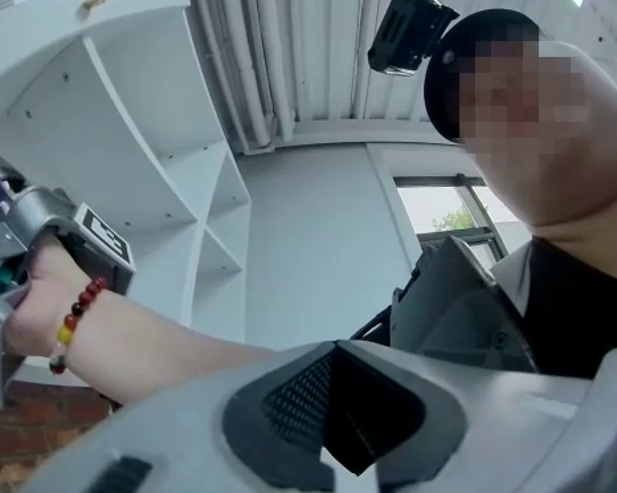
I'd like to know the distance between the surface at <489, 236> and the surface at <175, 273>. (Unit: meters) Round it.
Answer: About 2.06 meters, straight-line.
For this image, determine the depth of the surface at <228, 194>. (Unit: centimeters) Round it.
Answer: I'd estimate 77 centimeters.
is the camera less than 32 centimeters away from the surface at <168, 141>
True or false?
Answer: false
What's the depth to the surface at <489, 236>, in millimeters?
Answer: Somewhere near 1332 millimeters.
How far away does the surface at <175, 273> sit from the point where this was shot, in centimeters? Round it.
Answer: The surface at <175, 273> sits about 37 centimeters away.
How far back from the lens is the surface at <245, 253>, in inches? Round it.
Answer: Roughly 28 inches from the viewpoint.
